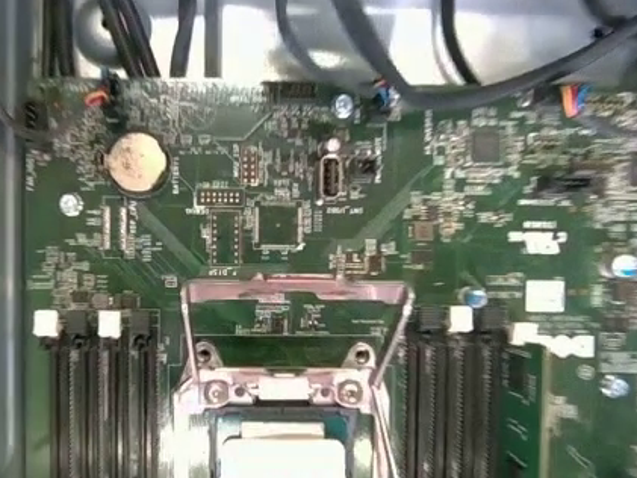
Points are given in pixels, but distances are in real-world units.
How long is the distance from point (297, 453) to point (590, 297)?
0.397ft

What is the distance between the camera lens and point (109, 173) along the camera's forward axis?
0.20 metres

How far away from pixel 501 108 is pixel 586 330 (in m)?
0.09

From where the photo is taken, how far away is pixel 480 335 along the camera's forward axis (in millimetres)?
215

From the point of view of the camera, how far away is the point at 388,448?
213mm

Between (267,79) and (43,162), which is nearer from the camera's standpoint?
(43,162)

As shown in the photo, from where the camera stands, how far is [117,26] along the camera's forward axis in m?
0.22

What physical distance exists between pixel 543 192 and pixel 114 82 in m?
0.15

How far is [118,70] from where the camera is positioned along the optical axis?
0.23m

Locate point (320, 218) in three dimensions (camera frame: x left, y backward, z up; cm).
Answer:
(0.0, -21.6, 0.7)

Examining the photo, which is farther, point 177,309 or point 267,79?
point 267,79

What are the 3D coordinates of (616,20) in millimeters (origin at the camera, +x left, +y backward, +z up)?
(-101, -220, 74)

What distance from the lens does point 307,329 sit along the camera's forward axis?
0.21 m

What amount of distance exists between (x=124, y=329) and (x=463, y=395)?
0.12m

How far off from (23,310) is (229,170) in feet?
0.29

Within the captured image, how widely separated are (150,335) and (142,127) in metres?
0.07

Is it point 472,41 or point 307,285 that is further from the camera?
point 472,41

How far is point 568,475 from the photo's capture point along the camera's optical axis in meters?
0.22

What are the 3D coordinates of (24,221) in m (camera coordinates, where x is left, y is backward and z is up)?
(0.103, -0.203, 0.006)

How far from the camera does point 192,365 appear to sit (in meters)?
0.20

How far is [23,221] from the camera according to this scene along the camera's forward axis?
0.666 feet
